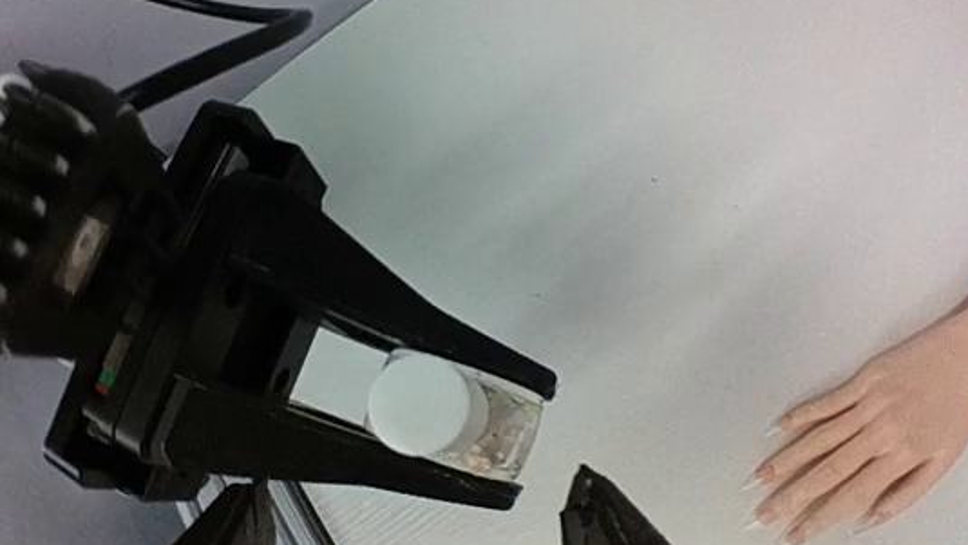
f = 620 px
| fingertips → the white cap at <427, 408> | 2.9 cm |
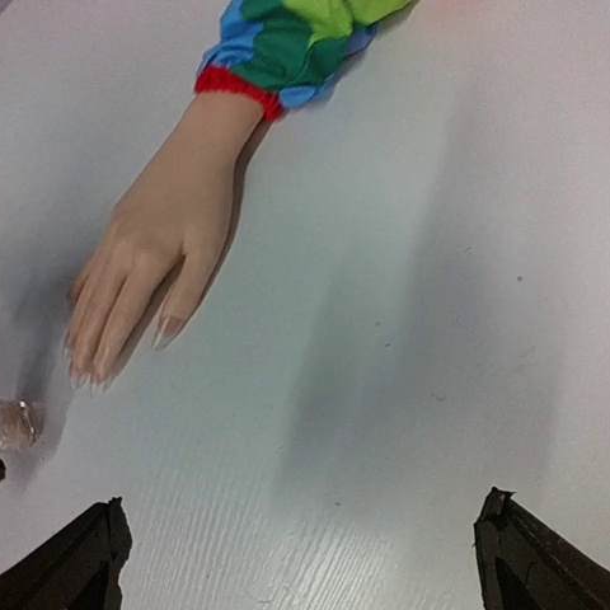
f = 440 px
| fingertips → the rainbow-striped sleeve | 24.9 cm |
